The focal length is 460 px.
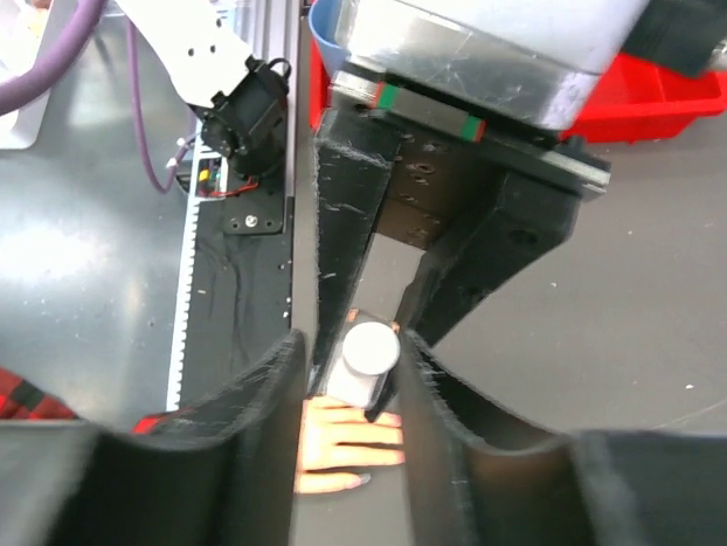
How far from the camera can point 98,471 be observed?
38 millimetres

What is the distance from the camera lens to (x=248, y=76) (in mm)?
421

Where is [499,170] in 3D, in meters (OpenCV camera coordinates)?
(0.036, -0.027, 0.121)

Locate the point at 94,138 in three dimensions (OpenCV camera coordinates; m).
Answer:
(-0.348, -0.174, 0.587)

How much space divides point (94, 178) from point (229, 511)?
2.018ft

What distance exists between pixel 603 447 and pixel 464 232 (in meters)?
0.110

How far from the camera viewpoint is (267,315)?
1.634 ft

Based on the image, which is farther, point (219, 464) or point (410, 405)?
point (410, 405)

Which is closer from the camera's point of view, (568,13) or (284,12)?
(568,13)

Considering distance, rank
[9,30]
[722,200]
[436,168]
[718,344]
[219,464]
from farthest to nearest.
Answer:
[9,30]
[722,200]
[718,344]
[436,168]
[219,464]

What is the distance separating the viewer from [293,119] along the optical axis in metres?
0.572

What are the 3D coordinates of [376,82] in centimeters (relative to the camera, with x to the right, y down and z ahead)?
(0.4, -5.0, 12.1)

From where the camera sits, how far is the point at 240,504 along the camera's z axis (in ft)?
0.228

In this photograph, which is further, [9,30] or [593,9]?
[9,30]

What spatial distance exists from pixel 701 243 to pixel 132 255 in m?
0.638

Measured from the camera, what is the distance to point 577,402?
45.0 cm

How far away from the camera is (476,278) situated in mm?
142

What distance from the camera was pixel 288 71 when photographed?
0.583 metres

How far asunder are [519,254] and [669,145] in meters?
0.531

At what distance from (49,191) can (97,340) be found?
0.698 feet

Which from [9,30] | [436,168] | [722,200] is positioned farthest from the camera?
[9,30]

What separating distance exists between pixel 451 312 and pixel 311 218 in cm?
39.8

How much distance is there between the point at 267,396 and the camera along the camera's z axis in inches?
3.61
